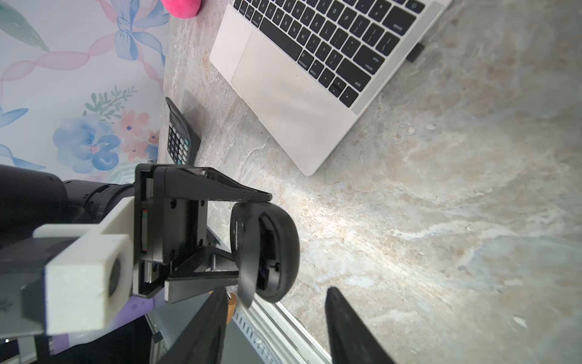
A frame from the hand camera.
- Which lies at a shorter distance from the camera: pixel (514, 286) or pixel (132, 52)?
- pixel (514, 286)
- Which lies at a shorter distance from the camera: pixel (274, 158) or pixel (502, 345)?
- pixel (502, 345)
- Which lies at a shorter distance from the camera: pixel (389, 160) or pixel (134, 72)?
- pixel (389, 160)
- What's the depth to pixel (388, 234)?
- 229 mm
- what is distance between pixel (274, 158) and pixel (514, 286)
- 281 mm
